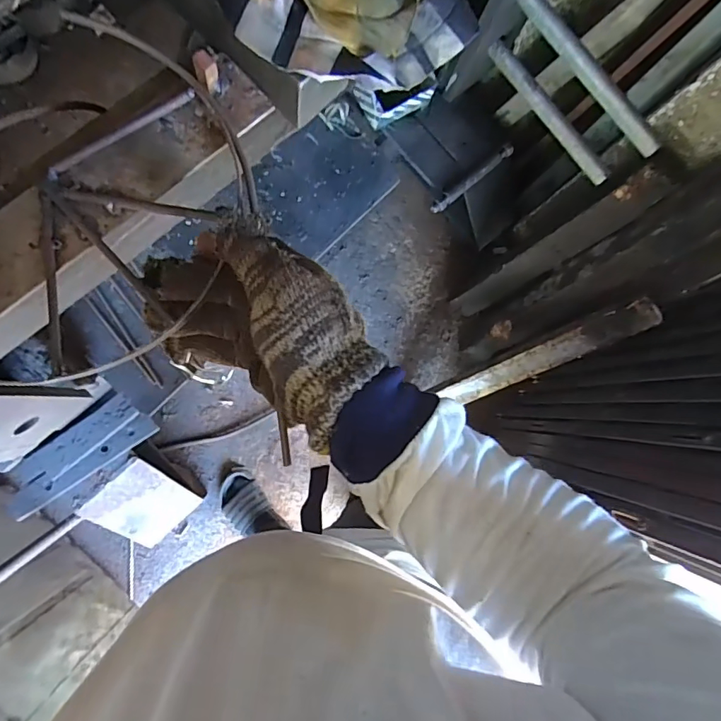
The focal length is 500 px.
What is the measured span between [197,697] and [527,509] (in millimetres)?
194

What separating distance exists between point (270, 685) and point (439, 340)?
1175 millimetres

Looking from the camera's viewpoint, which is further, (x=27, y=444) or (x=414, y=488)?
(x=27, y=444)

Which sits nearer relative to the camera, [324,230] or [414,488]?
[414,488]

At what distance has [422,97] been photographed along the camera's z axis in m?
0.92

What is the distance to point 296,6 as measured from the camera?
0.928 ft

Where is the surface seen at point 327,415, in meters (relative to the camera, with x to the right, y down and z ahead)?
(-0.018, 0.030, 0.274)

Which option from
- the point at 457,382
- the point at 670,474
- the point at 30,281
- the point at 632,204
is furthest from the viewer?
the point at 457,382

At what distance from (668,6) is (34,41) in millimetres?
1441

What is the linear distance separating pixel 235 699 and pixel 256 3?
1.186ft

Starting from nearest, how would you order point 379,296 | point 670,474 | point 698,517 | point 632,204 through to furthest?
1. point 698,517
2. point 670,474
3. point 632,204
4. point 379,296

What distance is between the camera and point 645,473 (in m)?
0.64

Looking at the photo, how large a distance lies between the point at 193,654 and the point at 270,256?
8.50 inches

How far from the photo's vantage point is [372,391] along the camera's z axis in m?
0.28

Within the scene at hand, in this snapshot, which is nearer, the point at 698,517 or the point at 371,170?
the point at 698,517

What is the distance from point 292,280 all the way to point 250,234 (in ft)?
0.14

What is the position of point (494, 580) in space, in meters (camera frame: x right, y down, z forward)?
(0.077, 0.127, 0.286)

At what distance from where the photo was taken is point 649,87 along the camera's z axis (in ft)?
2.70

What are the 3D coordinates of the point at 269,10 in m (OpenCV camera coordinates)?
(-0.051, -0.198, 0.280)

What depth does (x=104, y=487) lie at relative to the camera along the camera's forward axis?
99.8 centimetres

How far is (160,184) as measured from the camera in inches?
12.49

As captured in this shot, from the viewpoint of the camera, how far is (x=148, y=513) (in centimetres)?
108.5

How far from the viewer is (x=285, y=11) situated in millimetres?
282
